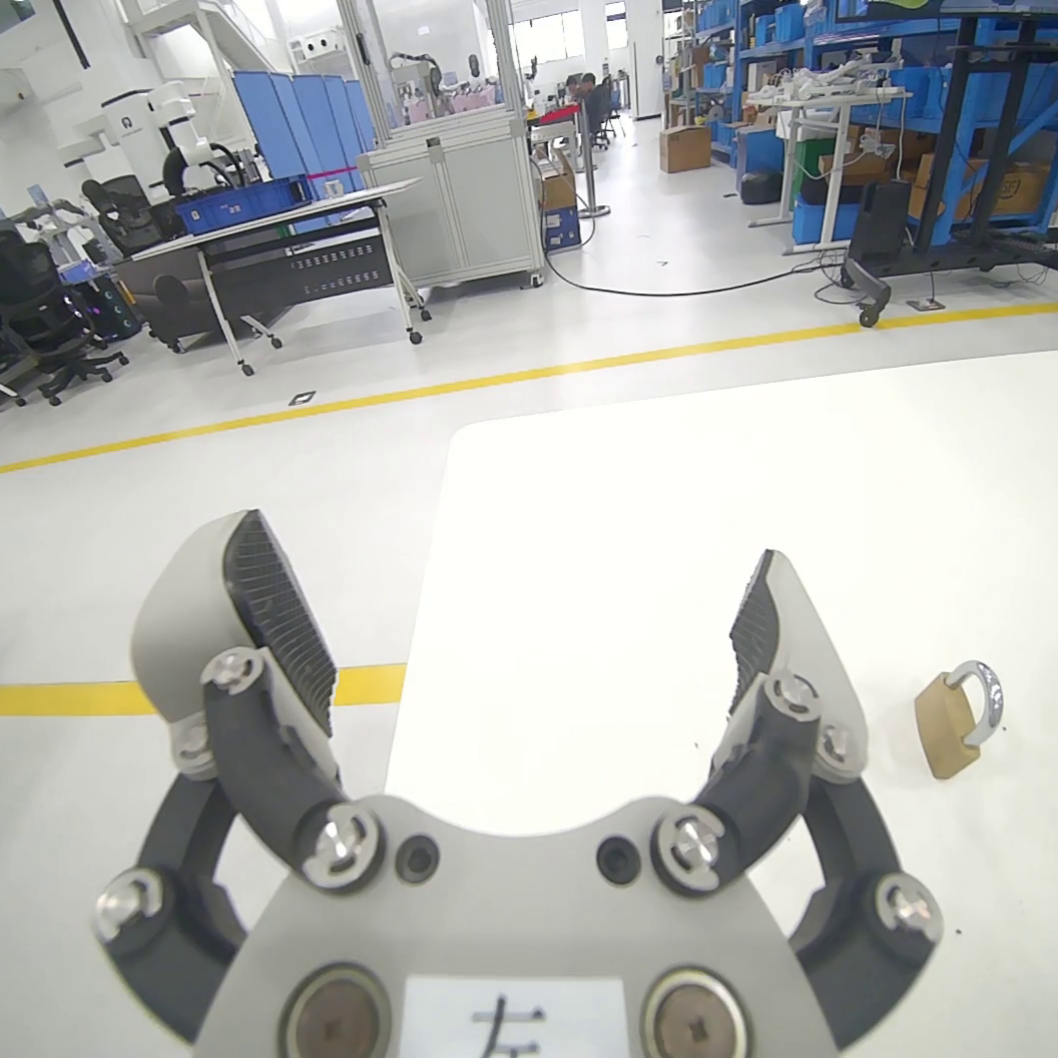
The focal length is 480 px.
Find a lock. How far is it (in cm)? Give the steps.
Location: (951, 736)
Edges: (942, 672), (979, 757)
Span in pixels = √((979 − 942)² + (757 − 672)²) = 93 px
Real span ≈ 4.3 cm
Distance = focal length × real span ÷ span in pixels = 480 × 4.3 ÷ 93 = 22.2 cm
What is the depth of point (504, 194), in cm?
269.9
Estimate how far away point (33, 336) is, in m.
3.140
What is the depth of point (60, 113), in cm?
488.3
